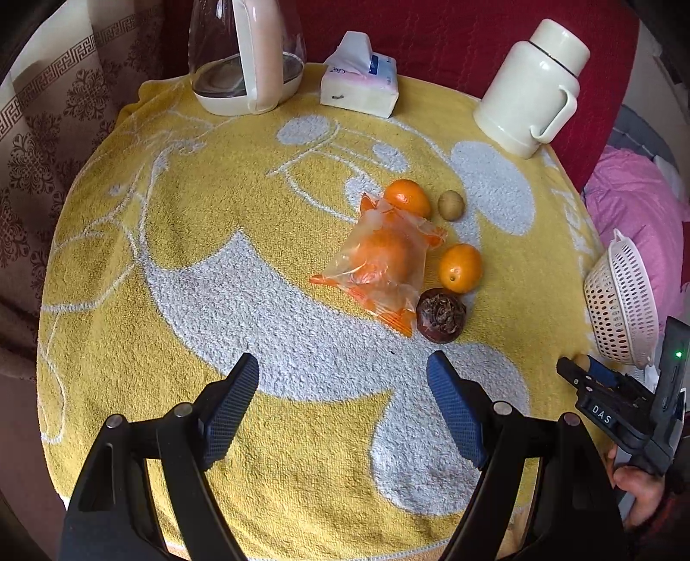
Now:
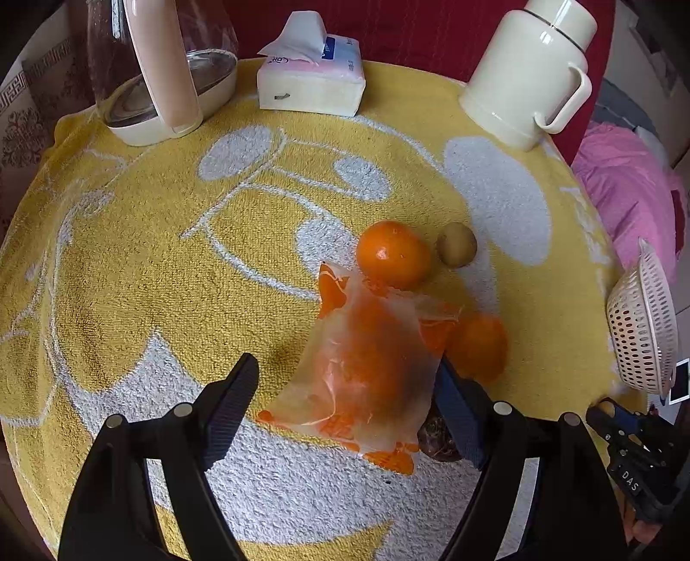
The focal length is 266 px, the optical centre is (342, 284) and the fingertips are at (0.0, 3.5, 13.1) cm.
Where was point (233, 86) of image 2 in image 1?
[297, 86]
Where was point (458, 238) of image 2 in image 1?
[453, 200]
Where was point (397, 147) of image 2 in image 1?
[417, 142]
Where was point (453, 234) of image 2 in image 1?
[450, 197]
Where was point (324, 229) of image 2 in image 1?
[363, 183]
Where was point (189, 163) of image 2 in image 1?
[269, 132]
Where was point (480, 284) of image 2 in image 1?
[467, 235]
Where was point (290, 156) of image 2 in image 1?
[342, 138]
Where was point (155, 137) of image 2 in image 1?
[237, 110]
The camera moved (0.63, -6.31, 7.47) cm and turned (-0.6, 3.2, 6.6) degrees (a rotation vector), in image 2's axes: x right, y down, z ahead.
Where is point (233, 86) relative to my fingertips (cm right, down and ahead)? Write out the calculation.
Match in image 1: (297, 86)
Lens distortion: too large to triangulate
Depth ≈ 19.1 cm
Right of the camera ≈ -10.7 cm
Down from the camera ≈ -19.5 cm
Offset = (right, down, depth) - fingertips = (-10.7, -19.5, 19.1) - (0.0, 3.5, 13.1) = (-10.7, -23.0, 6.0) cm
Between the fingers? no
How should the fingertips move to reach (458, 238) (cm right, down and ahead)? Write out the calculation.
Match in image 1: (453, 200)
Lens distortion: too large to triangulate
Depth ≈ 15.1 cm
Right of the camera ≈ 7.1 cm
Down from the camera ≈ -2.9 cm
Offset = (right, down, depth) - fingertips = (7.1, -2.9, 15.1) - (0.0, 3.5, 13.1) = (7.1, -6.4, 2.0) cm
Between the fingers? no
